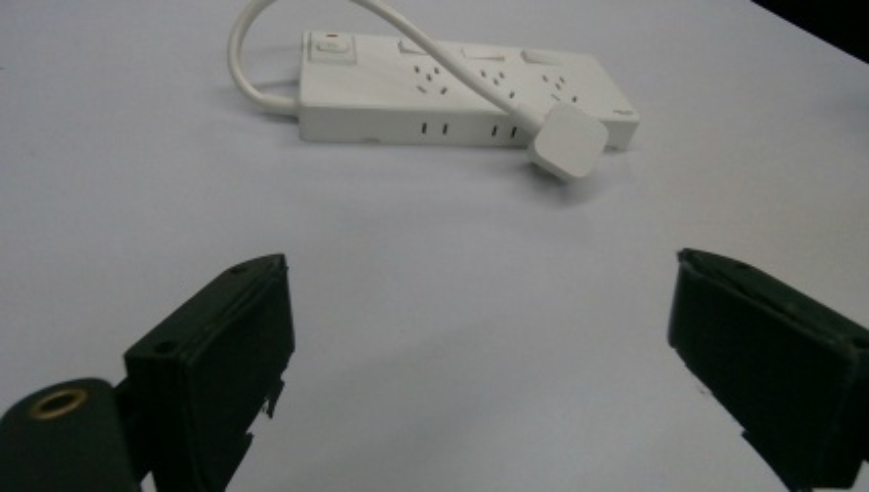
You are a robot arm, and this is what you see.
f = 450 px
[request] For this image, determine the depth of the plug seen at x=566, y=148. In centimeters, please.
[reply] 24.2 cm
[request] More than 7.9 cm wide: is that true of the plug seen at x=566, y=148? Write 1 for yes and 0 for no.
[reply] 0
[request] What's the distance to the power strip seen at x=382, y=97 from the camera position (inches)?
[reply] 10.0 in
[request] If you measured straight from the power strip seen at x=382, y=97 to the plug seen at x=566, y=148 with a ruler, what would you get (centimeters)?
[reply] 10.8 cm
